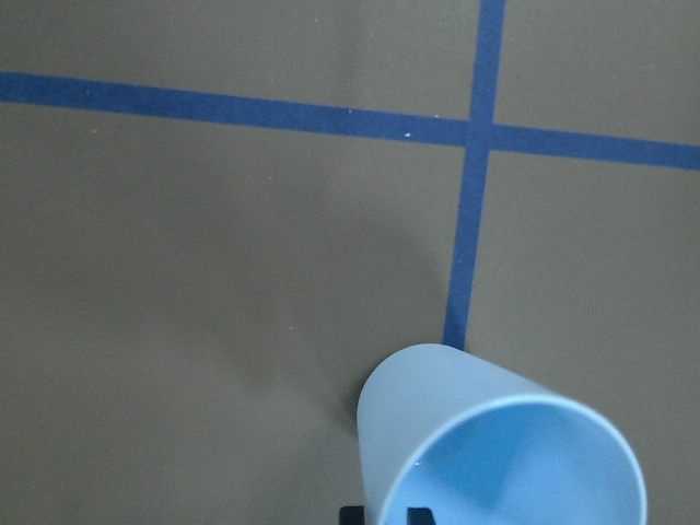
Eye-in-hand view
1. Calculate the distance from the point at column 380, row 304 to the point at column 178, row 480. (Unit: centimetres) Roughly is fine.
11
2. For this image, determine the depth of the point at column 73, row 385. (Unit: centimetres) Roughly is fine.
19
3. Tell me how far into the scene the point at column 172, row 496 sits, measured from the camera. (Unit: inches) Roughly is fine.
8
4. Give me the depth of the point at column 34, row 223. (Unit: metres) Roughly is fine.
0.18
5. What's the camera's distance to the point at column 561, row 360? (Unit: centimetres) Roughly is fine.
22
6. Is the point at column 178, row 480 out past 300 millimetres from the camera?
nope
